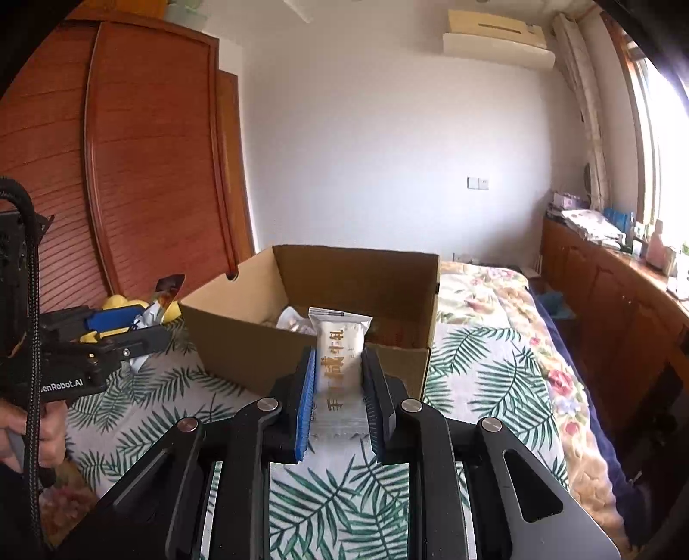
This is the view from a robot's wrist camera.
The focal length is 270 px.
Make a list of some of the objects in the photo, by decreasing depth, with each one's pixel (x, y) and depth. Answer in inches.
1. yellow object: [173, 312]; 27.2 in
2. clear plastic package: [290, 320]; 16.3 in
3. cardboard box: [230, 323]; 10.1 in

